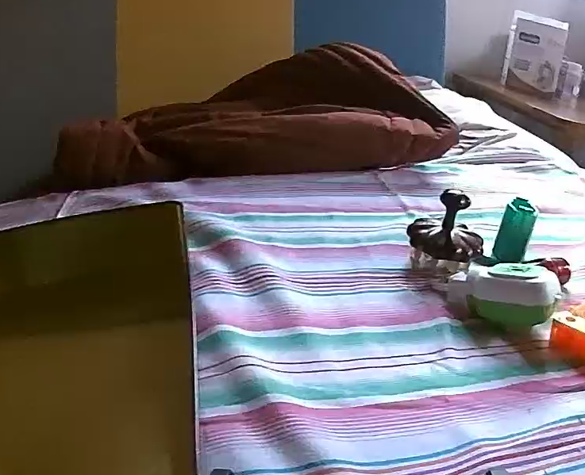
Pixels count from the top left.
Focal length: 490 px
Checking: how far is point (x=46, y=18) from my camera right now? 90.4 cm
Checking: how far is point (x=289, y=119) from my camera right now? 55.8 cm
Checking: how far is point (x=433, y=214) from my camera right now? 48.7 cm
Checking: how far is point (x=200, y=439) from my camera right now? 22.2 cm
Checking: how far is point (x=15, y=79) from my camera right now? 92.1 cm
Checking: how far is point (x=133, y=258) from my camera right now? 35.9 cm
